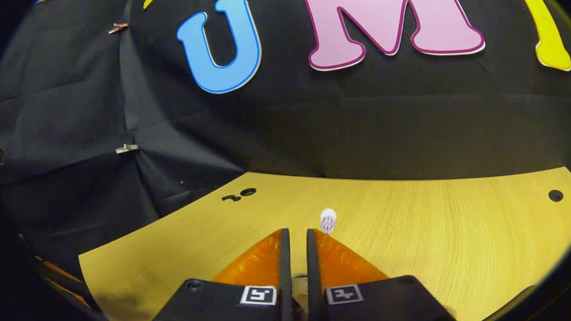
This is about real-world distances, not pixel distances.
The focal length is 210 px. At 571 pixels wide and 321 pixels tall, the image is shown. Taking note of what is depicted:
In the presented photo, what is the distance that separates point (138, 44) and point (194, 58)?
17.86 inches

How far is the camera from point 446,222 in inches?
10.33

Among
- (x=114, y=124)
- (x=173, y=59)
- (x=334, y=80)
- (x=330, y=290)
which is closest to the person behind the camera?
(x=330, y=290)

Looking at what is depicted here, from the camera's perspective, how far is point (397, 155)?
1.392 feet

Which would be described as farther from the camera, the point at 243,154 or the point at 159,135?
the point at 159,135

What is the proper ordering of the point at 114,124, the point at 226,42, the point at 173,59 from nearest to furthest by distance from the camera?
the point at 226,42 < the point at 173,59 < the point at 114,124

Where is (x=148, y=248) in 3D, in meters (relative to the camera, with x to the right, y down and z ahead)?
(-0.339, 0.262, 0.396)

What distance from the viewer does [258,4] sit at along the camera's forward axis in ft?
1.173

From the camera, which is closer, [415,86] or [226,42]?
[415,86]

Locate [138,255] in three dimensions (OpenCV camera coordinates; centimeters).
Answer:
(-36.1, 28.2, 37.1)

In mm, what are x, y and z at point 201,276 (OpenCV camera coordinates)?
(-144, 232, 288)

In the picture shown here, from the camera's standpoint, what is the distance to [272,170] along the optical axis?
65.1 cm

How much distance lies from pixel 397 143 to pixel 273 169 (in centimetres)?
37.4

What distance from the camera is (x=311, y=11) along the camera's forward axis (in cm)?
32.3

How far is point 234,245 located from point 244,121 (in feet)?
1.270

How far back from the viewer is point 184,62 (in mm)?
550

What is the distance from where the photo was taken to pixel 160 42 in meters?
0.555

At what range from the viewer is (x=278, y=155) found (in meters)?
0.603

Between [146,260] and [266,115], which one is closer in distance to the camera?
[146,260]

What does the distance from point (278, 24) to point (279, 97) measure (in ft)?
0.673

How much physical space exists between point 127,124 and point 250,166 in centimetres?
69.0

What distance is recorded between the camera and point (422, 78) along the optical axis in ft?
0.998

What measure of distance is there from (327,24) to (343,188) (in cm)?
42.8
